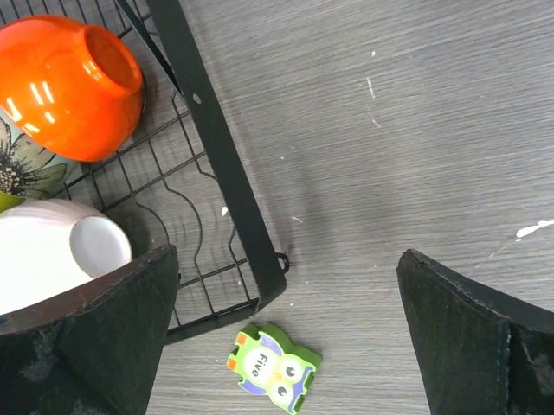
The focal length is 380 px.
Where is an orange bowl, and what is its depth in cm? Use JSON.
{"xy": [58, 64], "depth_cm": 24.3}
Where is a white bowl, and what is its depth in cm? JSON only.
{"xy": [50, 245], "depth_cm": 25.5}
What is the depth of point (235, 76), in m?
0.308
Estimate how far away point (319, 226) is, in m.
0.295
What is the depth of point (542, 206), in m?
0.244
